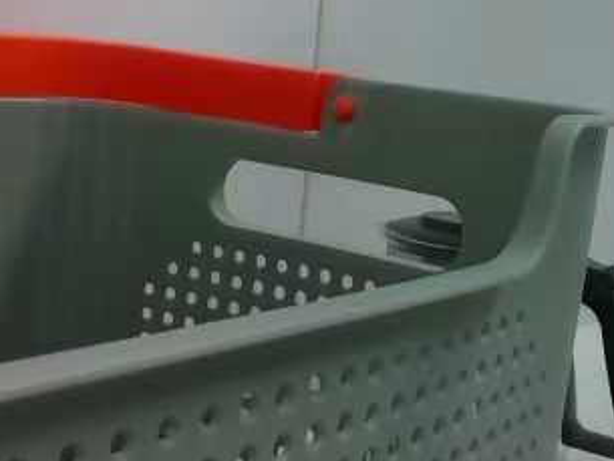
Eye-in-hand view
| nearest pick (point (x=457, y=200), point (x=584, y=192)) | point (x=584, y=192) |
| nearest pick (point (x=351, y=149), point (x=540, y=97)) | point (x=351, y=149) |
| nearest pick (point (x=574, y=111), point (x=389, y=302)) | point (x=389, y=302) |
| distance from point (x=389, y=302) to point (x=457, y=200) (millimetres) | 171 |
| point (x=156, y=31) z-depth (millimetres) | 558 |
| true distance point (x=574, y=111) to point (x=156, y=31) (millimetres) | 242 |
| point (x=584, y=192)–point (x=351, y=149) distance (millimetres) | 123 |
